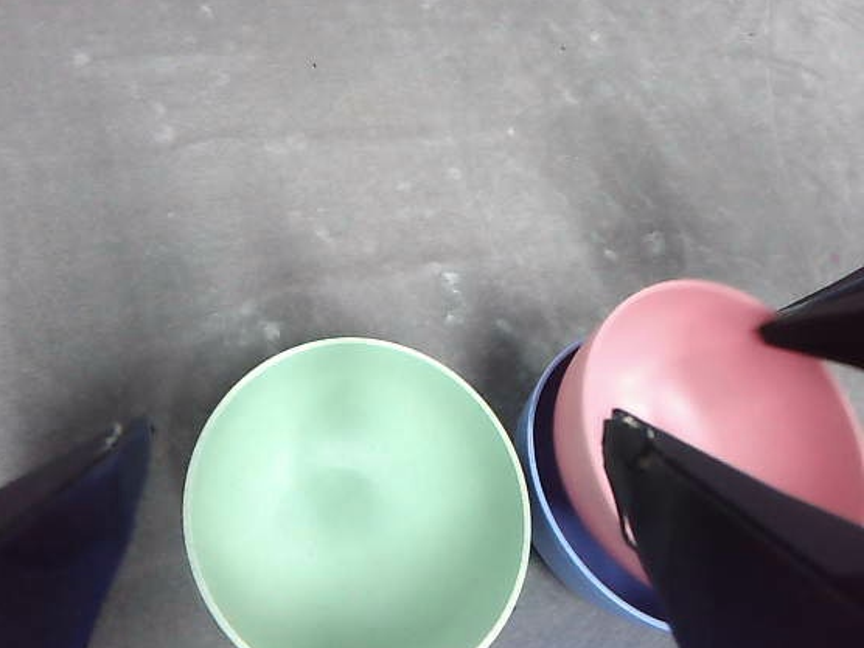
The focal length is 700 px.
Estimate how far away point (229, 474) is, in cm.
32.4
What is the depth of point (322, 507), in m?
0.36
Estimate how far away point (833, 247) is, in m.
0.57
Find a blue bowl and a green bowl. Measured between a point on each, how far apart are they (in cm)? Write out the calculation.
Blue bowl: pixel (564, 544), depth ≈ 31.7 cm
Green bowl: pixel (358, 502), depth ≈ 36.9 cm
Gap in the image plane ≈ 9.4 cm
Depth gap = 36.9 - 31.7 = 5.2 cm
Straight-line distance = sqrt(gap in the image plane^2 + depth gap^2) = sqrt(9.4^2 + 5.2^2) = 10.7 cm
